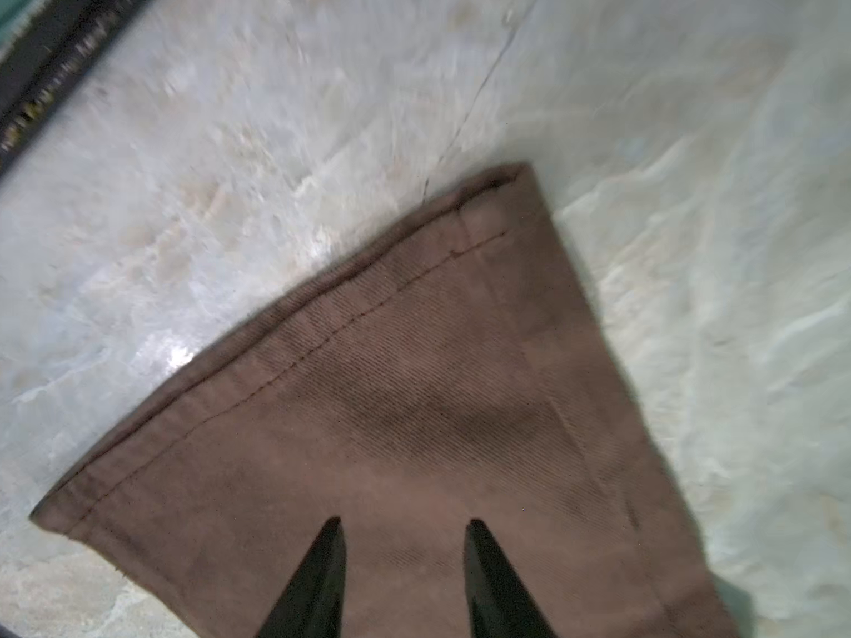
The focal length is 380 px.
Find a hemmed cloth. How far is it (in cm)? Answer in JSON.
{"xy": [427, 383], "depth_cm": 13.7}
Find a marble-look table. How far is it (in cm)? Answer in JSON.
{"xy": [224, 209], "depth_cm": 11.8}
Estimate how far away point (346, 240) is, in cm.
12.2
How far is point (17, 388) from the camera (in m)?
0.14
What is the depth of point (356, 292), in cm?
12.5
